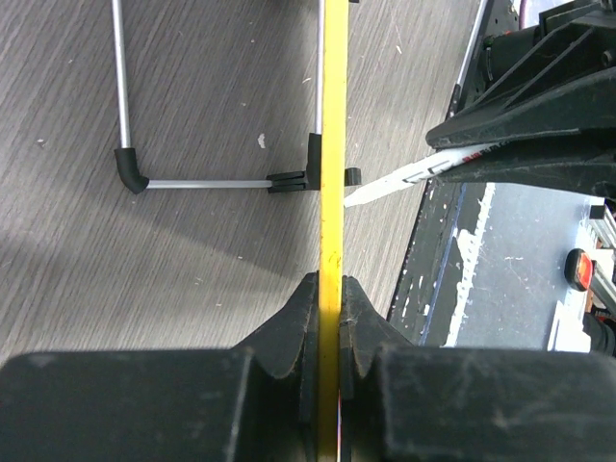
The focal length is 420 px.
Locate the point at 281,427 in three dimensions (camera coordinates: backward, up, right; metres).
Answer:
(-0.051, -0.024, -0.003)

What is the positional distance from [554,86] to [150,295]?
0.774ft

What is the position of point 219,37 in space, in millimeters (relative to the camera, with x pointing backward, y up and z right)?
(-273, 125, -56)

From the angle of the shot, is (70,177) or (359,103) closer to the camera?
(70,177)

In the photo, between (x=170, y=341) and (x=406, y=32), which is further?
(x=406, y=32)

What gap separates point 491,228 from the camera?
1.695 ft

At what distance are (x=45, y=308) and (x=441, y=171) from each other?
210 millimetres

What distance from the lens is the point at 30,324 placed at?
0.708 feet

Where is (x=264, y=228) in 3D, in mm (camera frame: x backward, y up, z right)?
(-302, 2, -31)

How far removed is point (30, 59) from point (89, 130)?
40mm

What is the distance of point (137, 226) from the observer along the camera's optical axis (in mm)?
246

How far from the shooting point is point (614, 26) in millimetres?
139

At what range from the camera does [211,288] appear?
0.28 metres

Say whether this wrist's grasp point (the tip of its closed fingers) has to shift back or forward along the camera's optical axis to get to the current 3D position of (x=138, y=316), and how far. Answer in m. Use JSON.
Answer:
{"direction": "forward", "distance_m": 0.100}

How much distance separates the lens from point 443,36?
17.13 inches

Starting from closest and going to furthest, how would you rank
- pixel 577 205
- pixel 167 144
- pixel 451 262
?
pixel 167 144 → pixel 451 262 → pixel 577 205

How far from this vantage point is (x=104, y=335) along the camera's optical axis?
238 millimetres

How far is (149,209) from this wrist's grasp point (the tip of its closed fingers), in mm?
145

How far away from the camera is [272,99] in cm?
30.2

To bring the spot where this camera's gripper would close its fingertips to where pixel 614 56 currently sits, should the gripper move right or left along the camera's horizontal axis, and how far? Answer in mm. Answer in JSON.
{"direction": "right", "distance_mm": 105}

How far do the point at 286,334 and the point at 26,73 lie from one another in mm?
204

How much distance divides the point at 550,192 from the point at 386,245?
410 mm

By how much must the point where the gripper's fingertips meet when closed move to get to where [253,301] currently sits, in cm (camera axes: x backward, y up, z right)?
(-15.0, -3.2, -4.6)

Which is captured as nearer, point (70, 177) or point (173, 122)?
point (70, 177)

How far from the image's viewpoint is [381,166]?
0.38m

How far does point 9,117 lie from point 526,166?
23.8 cm

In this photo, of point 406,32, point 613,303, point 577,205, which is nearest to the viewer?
point 406,32
